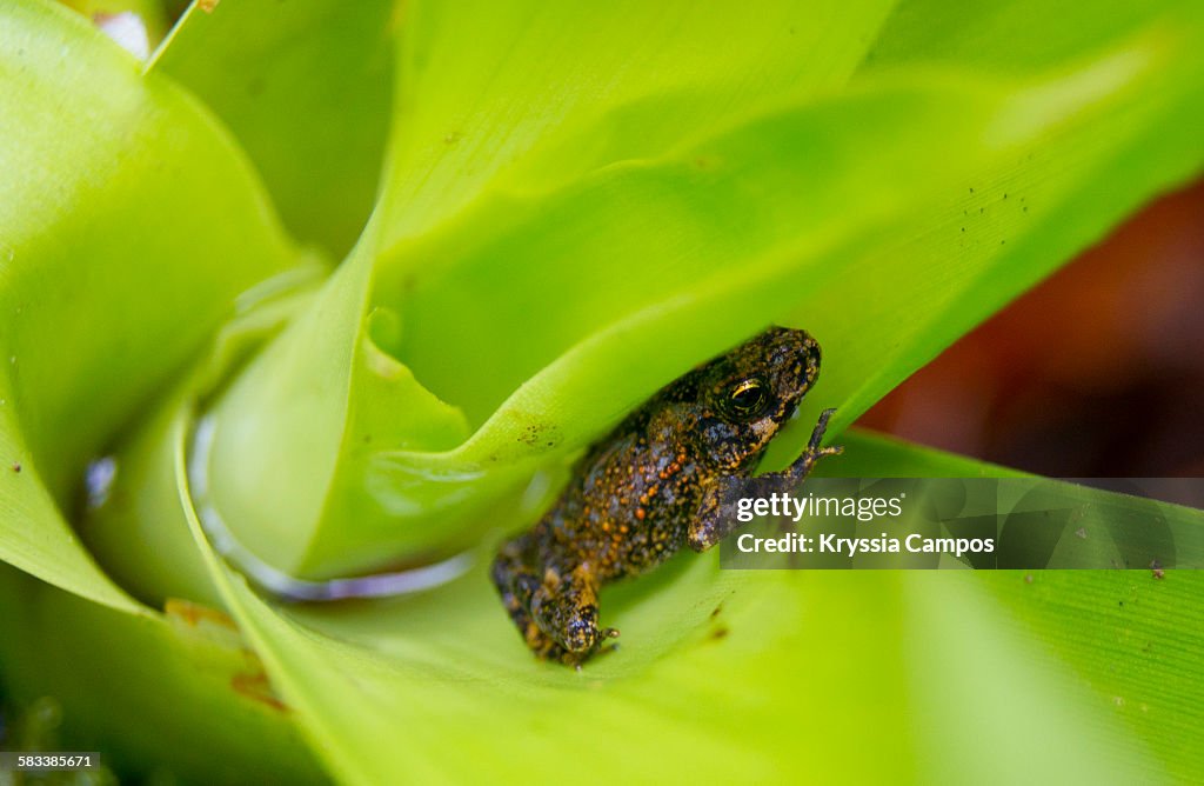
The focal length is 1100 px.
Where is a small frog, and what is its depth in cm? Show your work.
Pixel: (656, 488)
Opposite edges: (514, 624), (813, 341)
Size in the image = √((813 - 514)² + (624 - 341)²) = 412 px
Physical size ≈ 2.0 cm
Depth = focal length × physical size / size in the image = 1100 × 2.0 / 412 = 5.3 cm
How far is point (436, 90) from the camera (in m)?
0.039
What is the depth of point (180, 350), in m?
0.048
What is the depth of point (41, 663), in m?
0.052
